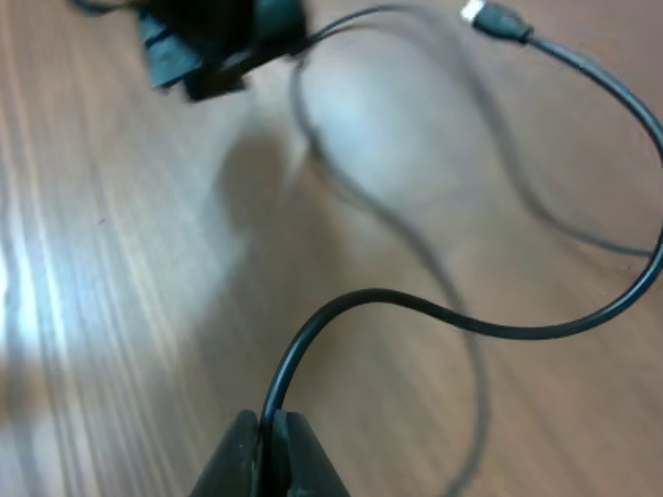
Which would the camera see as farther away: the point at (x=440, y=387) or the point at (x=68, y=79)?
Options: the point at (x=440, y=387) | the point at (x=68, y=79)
the point at (x=68, y=79)
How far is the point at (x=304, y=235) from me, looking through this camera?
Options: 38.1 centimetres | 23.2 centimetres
38.1 centimetres
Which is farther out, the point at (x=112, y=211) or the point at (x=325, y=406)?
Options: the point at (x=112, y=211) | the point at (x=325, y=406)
the point at (x=112, y=211)
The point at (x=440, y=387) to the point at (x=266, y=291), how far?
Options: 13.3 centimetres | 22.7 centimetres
13.3 centimetres
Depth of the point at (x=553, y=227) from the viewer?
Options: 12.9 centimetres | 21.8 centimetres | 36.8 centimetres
36.8 centimetres
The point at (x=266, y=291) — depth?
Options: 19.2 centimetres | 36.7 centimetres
36.7 centimetres
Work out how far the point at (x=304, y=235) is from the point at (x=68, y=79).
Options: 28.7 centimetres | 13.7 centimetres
28.7 centimetres
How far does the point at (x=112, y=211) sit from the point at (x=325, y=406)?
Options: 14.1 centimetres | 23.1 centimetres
23.1 centimetres
